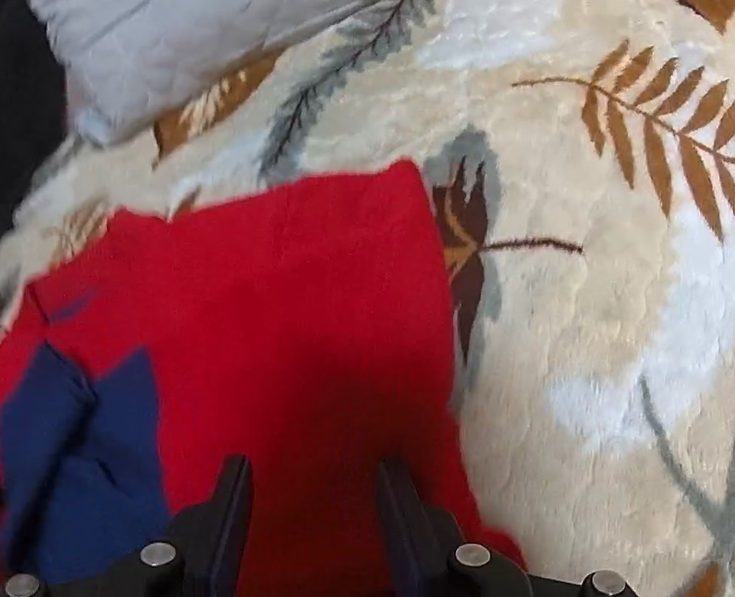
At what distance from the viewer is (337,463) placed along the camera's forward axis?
133 millimetres

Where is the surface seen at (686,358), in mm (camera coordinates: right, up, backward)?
(111, -17, -130)

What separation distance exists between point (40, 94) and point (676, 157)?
1.919 feet

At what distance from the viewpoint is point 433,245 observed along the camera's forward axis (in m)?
0.166

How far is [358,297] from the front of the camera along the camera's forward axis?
0.162 meters

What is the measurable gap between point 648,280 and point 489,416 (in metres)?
0.080

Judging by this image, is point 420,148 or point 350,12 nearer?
point 420,148

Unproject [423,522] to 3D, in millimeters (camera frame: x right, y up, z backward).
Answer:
(12, -44, -84)

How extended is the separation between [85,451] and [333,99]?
9.65 inches

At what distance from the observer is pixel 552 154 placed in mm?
192

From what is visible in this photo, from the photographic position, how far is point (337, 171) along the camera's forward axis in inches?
9.29

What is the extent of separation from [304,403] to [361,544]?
2.03 inches

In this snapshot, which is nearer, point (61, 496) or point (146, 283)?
point (61, 496)

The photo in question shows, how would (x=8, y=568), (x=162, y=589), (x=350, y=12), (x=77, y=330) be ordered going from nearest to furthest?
1. (x=162, y=589)
2. (x=8, y=568)
3. (x=77, y=330)
4. (x=350, y=12)

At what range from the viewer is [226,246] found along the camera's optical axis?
223 mm

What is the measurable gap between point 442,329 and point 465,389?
0.086ft

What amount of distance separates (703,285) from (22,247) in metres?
0.506

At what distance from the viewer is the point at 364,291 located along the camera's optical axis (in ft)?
0.534

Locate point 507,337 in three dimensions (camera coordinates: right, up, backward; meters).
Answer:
(0.051, -0.013, -0.163)

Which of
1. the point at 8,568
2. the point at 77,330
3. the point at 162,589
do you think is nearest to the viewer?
the point at 162,589

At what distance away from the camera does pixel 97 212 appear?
0.314m

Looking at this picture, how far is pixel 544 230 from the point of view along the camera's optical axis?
0.177 metres

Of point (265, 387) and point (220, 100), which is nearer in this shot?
point (265, 387)
